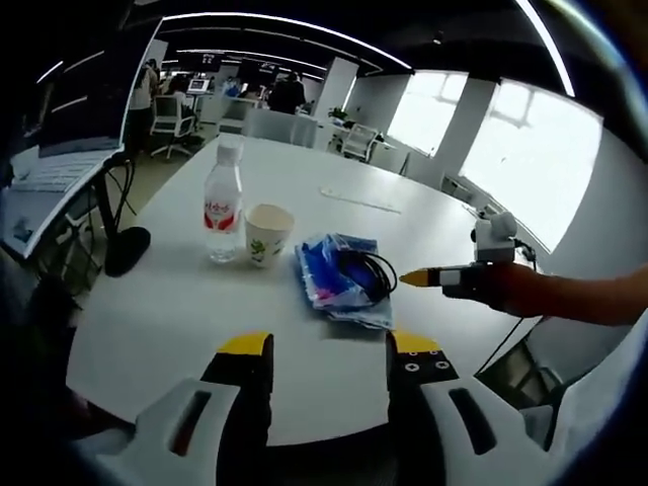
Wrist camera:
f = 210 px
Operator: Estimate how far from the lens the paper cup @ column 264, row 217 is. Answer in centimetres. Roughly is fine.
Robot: The camera is 31 centimetres from the paper cup @ column 264, row 217.
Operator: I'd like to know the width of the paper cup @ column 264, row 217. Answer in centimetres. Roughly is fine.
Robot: It measures about 6 centimetres.
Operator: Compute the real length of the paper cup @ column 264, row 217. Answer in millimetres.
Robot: Roughly 94 millimetres.
